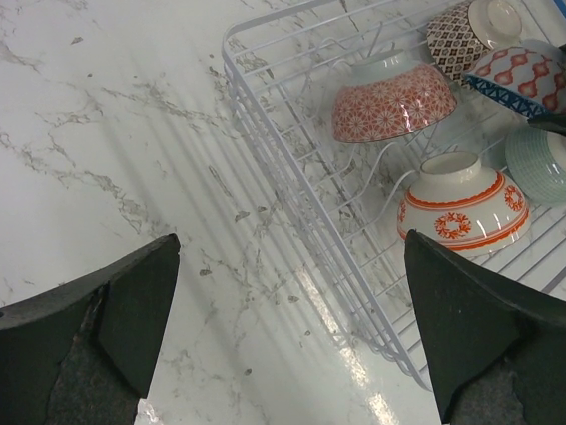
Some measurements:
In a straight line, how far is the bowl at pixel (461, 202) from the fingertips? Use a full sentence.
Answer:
Measured at the fingertips, my distance to the bowl at pixel (461, 202) is 8.2 in.
